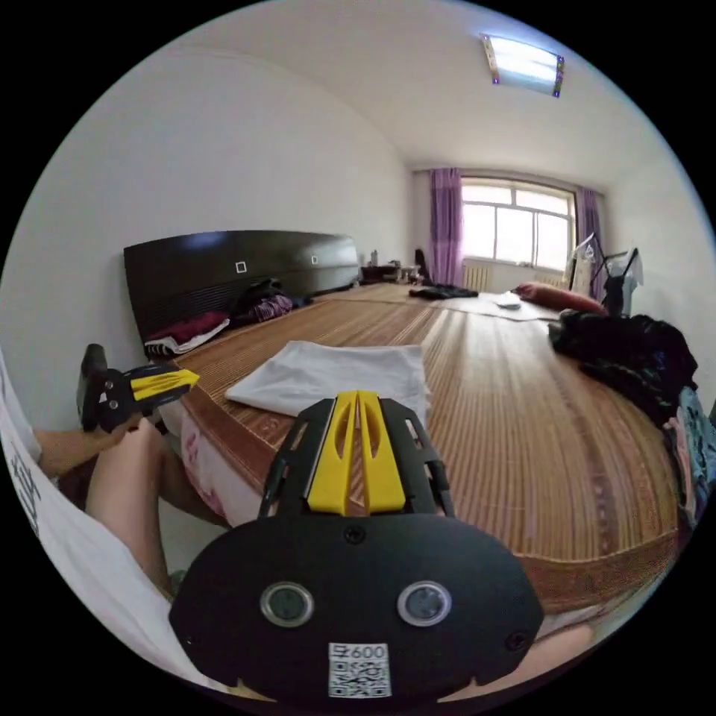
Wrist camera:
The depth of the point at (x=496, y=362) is seventy-four centimetres.
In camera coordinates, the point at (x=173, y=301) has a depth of one hundred thirty-seven centimetres.
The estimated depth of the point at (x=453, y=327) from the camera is one hundred thirteen centimetres.
